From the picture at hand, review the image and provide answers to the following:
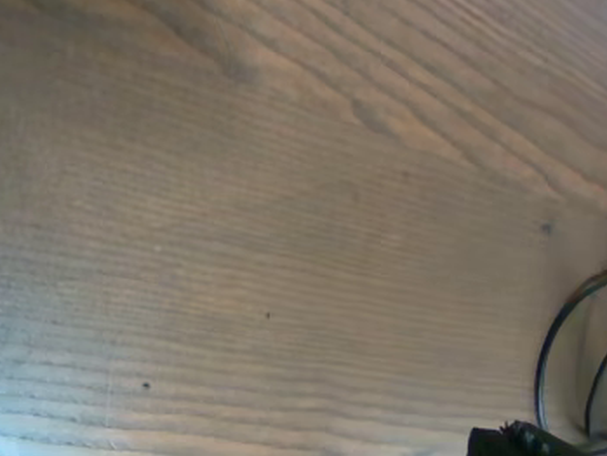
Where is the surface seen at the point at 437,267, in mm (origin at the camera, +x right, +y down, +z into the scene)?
(80, 24, 360)

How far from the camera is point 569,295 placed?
45.2 cm

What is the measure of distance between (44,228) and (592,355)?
436 mm

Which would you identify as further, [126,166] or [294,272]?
[294,272]

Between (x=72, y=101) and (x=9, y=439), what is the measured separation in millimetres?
141

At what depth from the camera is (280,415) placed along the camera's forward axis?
0.973ft

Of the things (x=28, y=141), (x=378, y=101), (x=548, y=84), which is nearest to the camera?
(x=28, y=141)

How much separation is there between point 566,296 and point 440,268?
0.142 meters

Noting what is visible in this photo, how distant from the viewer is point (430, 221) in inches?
13.92

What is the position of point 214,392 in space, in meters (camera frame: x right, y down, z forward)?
(-0.044, 0.081, 0.271)

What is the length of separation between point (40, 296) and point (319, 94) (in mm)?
168

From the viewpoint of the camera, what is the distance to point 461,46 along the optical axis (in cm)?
35.7

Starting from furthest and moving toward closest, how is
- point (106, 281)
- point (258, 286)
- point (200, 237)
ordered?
point (258, 286)
point (200, 237)
point (106, 281)

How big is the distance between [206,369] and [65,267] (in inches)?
3.38

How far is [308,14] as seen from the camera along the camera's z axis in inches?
11.36

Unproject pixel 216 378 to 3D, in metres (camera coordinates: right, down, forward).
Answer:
(-0.043, 0.074, 0.271)

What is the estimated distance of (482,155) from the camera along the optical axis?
0.377 m

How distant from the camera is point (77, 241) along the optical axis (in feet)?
0.739

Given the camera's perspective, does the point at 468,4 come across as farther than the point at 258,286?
Yes

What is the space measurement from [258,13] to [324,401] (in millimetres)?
205

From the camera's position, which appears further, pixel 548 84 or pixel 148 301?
pixel 548 84

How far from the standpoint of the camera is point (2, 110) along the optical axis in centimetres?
20.4

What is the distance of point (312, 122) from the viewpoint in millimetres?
295
